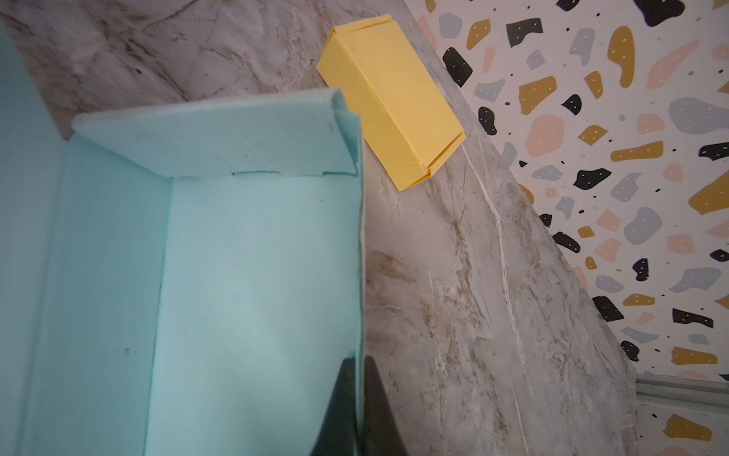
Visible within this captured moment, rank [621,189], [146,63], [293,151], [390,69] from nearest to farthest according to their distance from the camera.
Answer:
[293,151], [146,63], [390,69], [621,189]

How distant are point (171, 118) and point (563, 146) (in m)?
0.501

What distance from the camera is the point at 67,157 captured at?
0.092 m

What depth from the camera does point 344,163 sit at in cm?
10.2

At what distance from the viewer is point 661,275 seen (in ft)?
1.334

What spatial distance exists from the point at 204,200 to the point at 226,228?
0.019 m

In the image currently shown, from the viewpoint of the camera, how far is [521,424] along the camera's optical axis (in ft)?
0.915

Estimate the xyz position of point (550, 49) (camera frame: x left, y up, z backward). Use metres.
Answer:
(-0.265, 0.227, -0.354)

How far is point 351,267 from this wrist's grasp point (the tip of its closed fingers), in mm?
36

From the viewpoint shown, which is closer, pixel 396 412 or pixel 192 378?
pixel 192 378

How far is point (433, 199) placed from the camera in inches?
12.04

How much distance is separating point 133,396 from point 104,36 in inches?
8.28

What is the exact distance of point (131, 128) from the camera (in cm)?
9.1

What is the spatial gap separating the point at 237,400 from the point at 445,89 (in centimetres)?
42.9

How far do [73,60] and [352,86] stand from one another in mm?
194

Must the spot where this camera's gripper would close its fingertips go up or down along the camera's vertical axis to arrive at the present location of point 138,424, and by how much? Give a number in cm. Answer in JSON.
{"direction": "down", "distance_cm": 3.1}

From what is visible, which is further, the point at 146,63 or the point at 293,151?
the point at 146,63

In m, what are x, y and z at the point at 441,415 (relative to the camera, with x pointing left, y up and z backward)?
(-0.074, -0.159, -0.228)

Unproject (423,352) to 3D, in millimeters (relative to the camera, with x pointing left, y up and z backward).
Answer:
(-60, -110, -237)

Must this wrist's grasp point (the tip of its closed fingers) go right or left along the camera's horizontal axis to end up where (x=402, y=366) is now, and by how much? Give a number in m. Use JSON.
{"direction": "right", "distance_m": 0.039}

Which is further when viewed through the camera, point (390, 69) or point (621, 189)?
point (621, 189)

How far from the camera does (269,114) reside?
0.264 feet

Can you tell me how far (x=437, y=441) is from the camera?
0.219 m

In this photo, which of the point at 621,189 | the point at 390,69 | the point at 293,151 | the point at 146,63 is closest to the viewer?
the point at 293,151

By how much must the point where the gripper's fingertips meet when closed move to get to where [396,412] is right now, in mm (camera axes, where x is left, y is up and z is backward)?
(-32, -92, -113)

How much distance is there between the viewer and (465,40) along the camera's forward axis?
1.334 ft

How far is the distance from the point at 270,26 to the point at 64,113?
177mm
